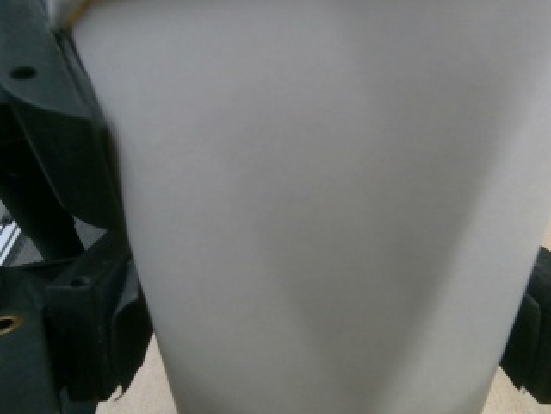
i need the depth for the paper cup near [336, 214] About 2.1 inches.
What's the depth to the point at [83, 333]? About 2.6 inches.
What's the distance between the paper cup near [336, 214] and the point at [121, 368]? About 2.0 inches.
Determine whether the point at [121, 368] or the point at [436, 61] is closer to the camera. The point at [436, 61].
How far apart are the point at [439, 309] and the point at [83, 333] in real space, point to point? About 2.4 inches.
